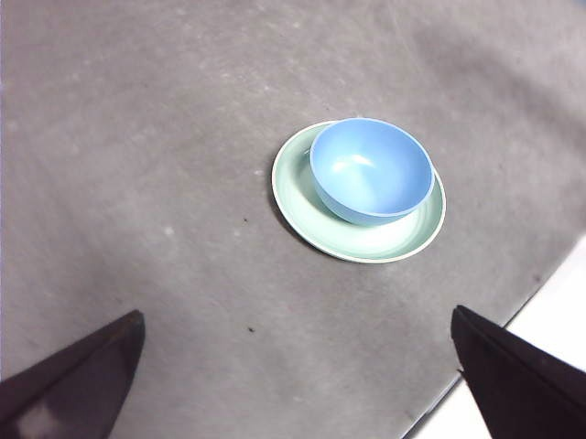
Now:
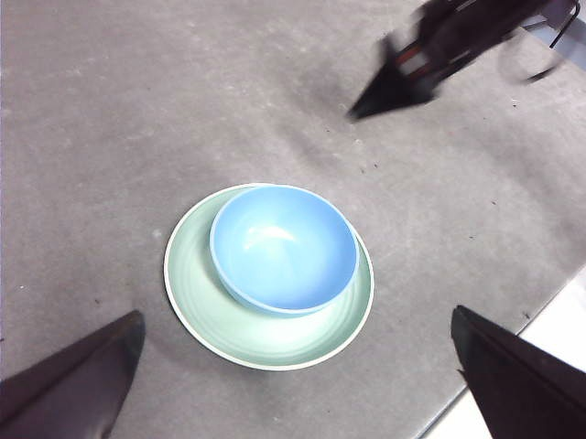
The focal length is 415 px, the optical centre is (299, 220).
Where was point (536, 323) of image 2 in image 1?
[546, 287]
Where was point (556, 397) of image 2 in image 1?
on the gripper
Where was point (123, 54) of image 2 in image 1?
[117, 52]
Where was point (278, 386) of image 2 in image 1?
[297, 367]
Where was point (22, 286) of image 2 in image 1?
[49, 294]
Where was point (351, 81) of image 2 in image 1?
[348, 54]
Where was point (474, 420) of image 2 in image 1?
hidden
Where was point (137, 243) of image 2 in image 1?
[151, 243]
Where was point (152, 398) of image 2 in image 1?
[180, 388]
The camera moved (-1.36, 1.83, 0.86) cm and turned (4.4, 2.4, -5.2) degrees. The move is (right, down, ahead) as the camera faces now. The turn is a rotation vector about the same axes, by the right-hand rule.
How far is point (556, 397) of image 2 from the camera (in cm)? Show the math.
Match in image 1: it moves with the camera, so can't triangulate
Depth ≈ 7.8 cm
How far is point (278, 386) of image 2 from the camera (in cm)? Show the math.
Match in image 1: (297, 367)
Lens distortion: small
With the camera's turn undone = (297, 367) rotated by (-4.4, -2.4, 5.2) degrees = (264, 403)
Shift in y = 403 − 386 = 17 px
Pixels from centre = 403 − 220 = 183 px
Depth = (focal length × move down − pixels from centre × move ahead) ÷ shift = (415 × 1.83 − 183 × 0.86) ÷ 17 = (759.45 − 157.38) ÷ 17 = 602.07 ÷ 17 = 35.4 cm
